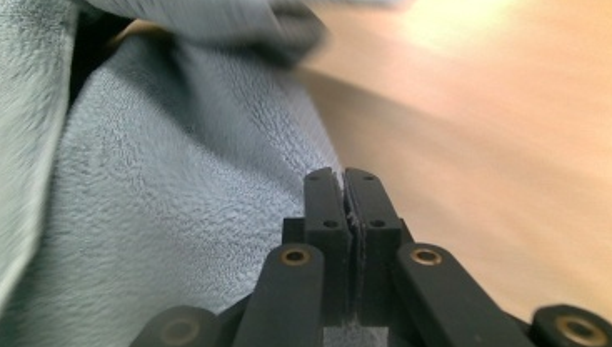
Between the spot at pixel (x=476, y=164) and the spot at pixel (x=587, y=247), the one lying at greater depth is the spot at pixel (x=476, y=164).
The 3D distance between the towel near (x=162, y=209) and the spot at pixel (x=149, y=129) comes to 5 cm.
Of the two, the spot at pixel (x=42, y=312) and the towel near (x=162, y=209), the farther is the towel near (x=162, y=209).
